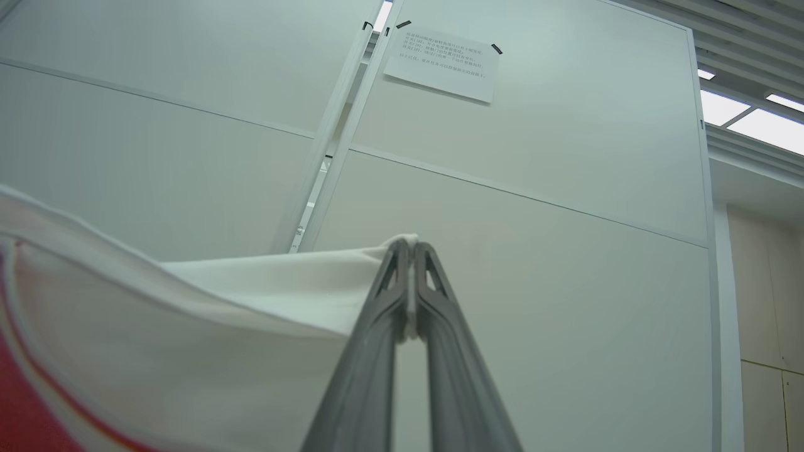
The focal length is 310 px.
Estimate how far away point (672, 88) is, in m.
1.00
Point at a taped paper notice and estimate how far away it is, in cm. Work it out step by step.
Position in the image: (443, 66)
Edges: (390, 47), (496, 76)
Span in pixels = sqrt((496 - 390)**2 + (76 - 47)**2) = 110 px
Physical span ~ 33.3 cm
Distance from the camera = focal length * physical span / span in pixels = 310 * 33.3 / 110 = 93.8 cm
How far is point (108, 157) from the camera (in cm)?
72.5
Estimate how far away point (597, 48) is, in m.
1.04
